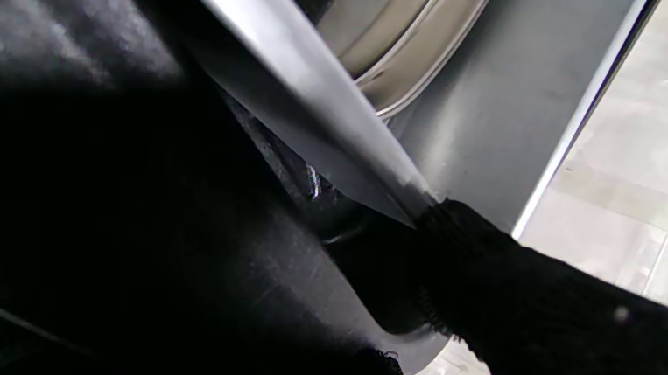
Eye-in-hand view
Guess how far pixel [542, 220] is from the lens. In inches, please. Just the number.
23.0
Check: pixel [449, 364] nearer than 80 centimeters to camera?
yes
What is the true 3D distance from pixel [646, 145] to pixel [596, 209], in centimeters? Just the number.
12.0
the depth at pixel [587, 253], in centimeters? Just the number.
54.9
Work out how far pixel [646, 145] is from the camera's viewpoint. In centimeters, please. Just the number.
60.3
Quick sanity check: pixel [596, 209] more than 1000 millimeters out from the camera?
no
